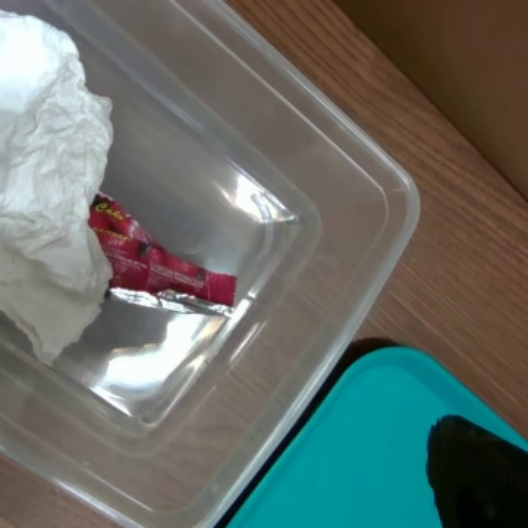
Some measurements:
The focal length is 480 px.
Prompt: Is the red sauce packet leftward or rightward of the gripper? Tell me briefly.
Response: To reach the red sauce packet, the hand has to go left.

